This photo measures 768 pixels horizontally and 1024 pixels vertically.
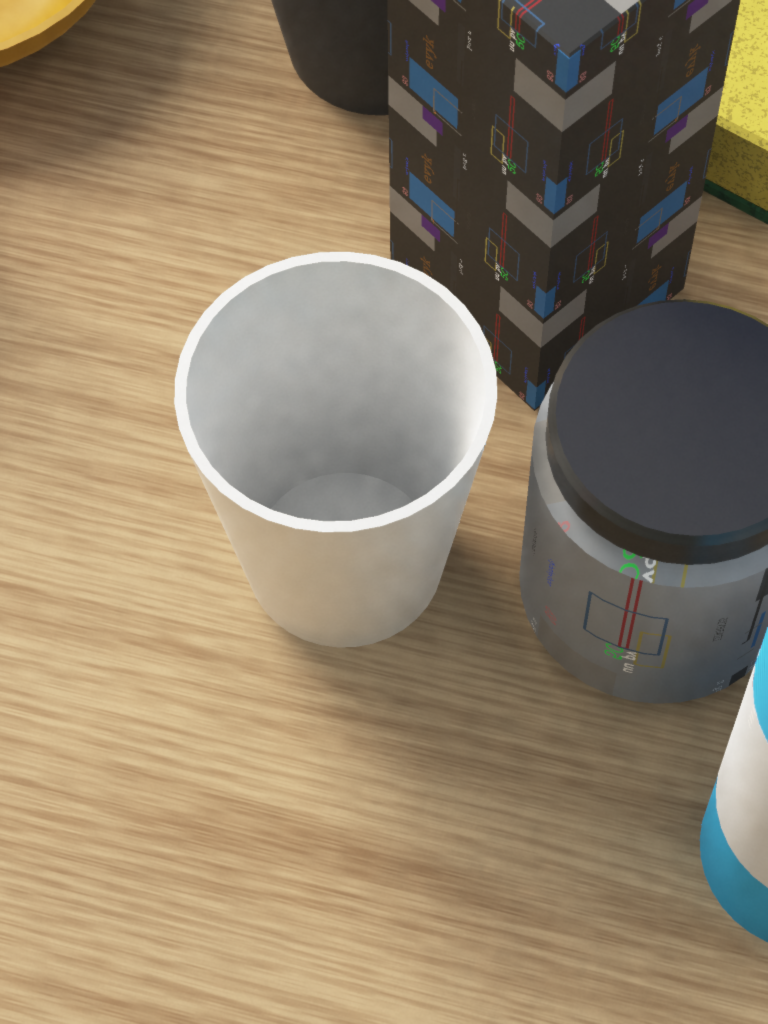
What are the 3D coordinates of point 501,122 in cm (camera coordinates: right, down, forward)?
(3.1, -10.4, 62.4)

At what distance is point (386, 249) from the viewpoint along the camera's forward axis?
2.492 feet

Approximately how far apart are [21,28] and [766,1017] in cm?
40.9

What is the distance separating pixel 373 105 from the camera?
2.550 ft

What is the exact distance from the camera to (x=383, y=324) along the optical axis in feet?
2.15

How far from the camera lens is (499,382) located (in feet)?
2.42

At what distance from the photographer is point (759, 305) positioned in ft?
2.46

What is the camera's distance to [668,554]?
0.60 m

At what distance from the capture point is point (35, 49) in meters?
0.77

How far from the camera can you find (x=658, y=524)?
0.60m

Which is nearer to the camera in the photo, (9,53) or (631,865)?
(631,865)

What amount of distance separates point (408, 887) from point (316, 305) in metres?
0.17

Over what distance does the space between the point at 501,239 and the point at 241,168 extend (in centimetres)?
13.7

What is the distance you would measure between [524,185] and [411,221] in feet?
0.26

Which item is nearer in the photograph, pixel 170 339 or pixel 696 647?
pixel 696 647

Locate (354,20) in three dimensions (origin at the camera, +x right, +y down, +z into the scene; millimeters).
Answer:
(-9, -152, 726)

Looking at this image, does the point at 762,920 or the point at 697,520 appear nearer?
the point at 697,520

